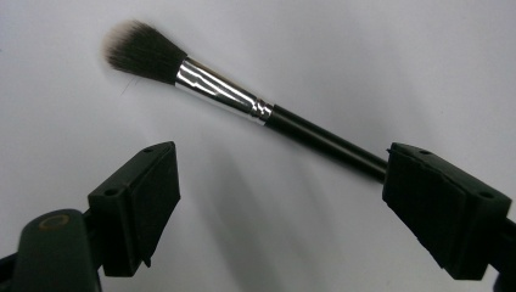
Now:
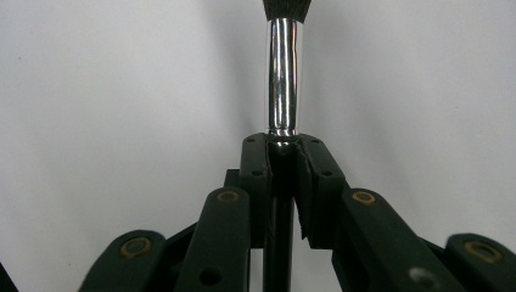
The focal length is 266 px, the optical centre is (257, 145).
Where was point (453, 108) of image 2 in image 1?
[439, 114]
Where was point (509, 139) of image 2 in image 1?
[486, 142]
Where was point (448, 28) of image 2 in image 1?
[437, 38]
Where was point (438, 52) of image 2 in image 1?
[428, 61]
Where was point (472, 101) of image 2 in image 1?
[456, 107]
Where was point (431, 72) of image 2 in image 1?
[421, 79]
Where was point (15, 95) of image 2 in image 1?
out of view
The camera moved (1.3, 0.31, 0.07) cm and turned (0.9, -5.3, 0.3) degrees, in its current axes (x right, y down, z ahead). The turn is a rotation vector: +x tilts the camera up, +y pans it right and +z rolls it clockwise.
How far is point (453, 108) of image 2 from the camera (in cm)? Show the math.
In image 1: (439, 114)
Lens distortion: small
With the camera's turn undone = (439, 114) rotated by (-0.9, 5.3, -0.3) degrees = (477, 115)
Parallax in x = 477 - 453 = 24 px
Pixels from centre = 477 - 257 = 220 px
Depth = (focal length * move right - pixels from centre * move ahead) / parallax = (266 * 1.3 - 220 * 0.07) / 24 = (345.8 - 15.4) / 24 = 330.4 / 24 = 13.8 cm
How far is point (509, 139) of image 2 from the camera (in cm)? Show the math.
In image 1: (486, 142)
Lens distortion: small
With the camera's turn undone = (486, 142) rotated by (-0.9, 5.3, -0.3) degrees = (533, 145)
Parallax in x = 533 - 509 = 24 px
Pixels from centre = 533 - 257 = 276 px
Depth = (focal length * move right - pixels from centre * move ahead) / parallax = (266 * 1.3 - 276 * 0.07) / 24 = (345.8 - 19.32) / 24 = 326.48 / 24 = 13.6 cm
